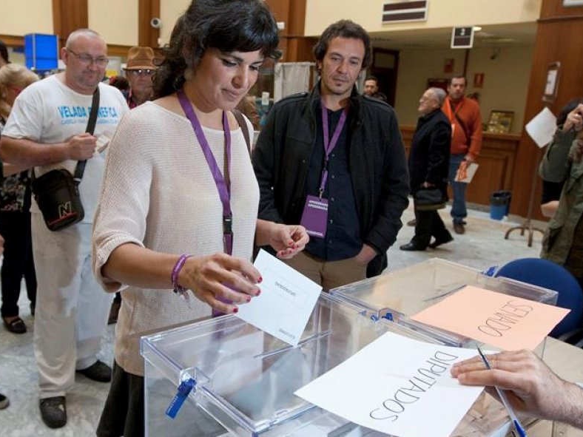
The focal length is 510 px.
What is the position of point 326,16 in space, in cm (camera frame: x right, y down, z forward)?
(55, -319, 809)

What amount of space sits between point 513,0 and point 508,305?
611 cm

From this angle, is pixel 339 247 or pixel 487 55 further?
pixel 487 55

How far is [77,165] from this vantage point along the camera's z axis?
210 centimetres

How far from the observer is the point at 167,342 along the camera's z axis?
2.93 feet

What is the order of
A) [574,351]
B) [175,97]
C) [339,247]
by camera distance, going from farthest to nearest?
1. [339,247]
2. [574,351]
3. [175,97]

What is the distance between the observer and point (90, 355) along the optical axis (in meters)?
2.50

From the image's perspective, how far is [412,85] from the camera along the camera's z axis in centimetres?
1047

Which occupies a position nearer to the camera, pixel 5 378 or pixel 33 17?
pixel 5 378

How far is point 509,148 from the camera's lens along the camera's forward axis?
677 centimetres

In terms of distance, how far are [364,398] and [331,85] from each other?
4.90 ft

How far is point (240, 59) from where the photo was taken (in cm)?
107

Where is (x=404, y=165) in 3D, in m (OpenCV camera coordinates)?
(0.47, -0.22, 2.14)

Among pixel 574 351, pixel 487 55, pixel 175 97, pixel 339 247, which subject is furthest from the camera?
pixel 487 55

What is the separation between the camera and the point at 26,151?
6.62 ft

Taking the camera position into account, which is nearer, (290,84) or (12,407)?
(12,407)

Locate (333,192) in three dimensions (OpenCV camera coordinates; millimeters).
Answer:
(165, -103, 2036)

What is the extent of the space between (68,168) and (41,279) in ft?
1.64

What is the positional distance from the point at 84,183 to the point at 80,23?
8945 mm

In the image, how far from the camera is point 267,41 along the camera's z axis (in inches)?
42.6

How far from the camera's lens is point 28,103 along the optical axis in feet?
6.72

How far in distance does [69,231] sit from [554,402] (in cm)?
188

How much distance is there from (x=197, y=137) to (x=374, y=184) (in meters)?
1.10
